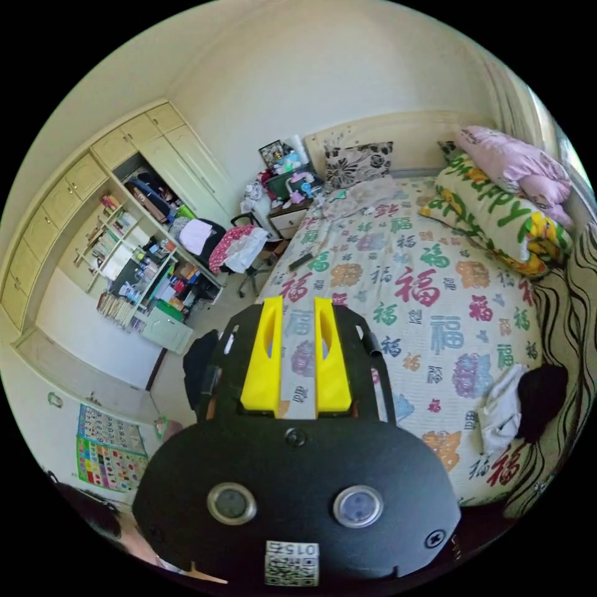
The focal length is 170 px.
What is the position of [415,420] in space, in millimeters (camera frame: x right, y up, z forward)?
(395, -387, 417)

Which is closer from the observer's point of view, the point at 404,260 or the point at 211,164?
the point at 404,260

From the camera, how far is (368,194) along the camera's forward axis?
1.160 m

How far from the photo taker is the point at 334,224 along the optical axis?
122.8 centimetres

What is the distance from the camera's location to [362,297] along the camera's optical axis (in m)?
0.782

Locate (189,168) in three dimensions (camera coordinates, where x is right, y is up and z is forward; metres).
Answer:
(-1.422, 1.797, 1.658)

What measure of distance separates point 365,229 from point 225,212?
209.6 centimetres

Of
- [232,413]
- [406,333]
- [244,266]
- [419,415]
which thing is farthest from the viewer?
[244,266]

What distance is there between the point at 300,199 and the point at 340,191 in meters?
0.471

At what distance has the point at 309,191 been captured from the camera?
60.99 inches

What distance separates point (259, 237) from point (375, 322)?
4.297ft

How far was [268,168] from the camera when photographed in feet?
5.532

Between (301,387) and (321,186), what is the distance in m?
1.746

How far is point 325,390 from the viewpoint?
0.063 m

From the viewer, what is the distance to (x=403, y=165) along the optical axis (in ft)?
3.847

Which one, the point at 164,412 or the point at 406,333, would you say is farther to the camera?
the point at 164,412

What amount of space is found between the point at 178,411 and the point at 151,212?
7.597 feet

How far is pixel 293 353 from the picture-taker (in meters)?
0.787

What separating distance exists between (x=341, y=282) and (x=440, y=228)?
0.708 m

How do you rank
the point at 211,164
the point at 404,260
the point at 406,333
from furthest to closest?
the point at 211,164 → the point at 404,260 → the point at 406,333

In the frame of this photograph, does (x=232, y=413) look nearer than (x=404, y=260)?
Yes

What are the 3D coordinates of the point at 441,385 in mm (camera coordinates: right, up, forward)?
(499, -283, 429)

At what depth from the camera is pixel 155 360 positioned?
202.3cm
